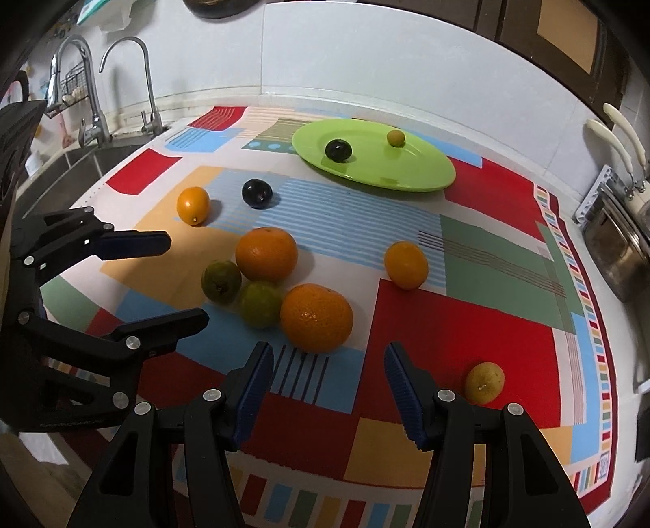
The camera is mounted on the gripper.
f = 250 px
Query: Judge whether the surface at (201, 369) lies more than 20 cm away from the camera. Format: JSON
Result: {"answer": false}
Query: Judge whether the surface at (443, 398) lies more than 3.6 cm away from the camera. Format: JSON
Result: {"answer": true}
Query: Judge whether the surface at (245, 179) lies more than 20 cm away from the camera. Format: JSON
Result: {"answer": true}
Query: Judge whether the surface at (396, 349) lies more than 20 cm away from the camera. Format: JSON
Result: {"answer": false}
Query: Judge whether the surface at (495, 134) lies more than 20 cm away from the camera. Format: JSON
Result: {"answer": true}
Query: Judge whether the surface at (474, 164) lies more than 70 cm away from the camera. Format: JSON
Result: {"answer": false}
